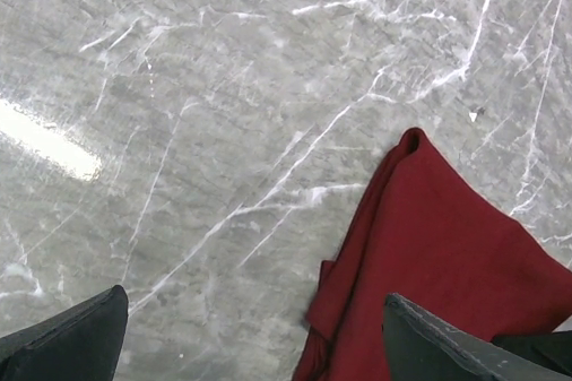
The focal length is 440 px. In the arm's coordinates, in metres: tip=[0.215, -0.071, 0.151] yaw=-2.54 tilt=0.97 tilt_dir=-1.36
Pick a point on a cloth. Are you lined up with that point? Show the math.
Cloth: at (426, 240)
Going straight down, the gripper lands at: (150, 273)
Error right in the picture ≈ 0.224 m
Error up in the picture ≈ 0.024 m
Picture right, in the arm's axes = (cos(yaw), sin(yaw)) = (cos(-2.54), sin(-2.54)) = (-0.824, -0.566)
Picture up, in the arm's axes = (-sin(yaw), cos(yaw)) = (0.566, -0.824)
Move = error right * picture right + error up * picture up = 0.224 * (-0.824, -0.566) + 0.024 * (0.566, -0.824) = (-0.171, -0.147) m
Goal = tip + move = (0.215, -0.071) + (-0.171, -0.147) = (0.044, -0.218) m
Length of the move = sqrt((-0.171)^2 + (-0.147)^2) = 0.225 m
Lined up (within 0.02 m)? 0.225 >= 0.02, so no
